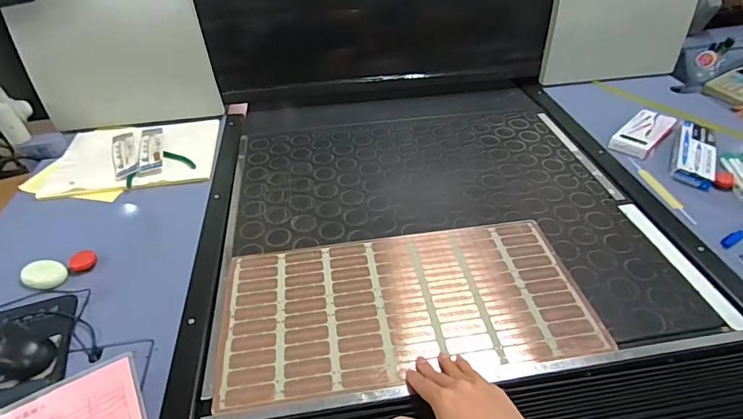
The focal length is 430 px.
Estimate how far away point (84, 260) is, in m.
0.706
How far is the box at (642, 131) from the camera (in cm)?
90.2
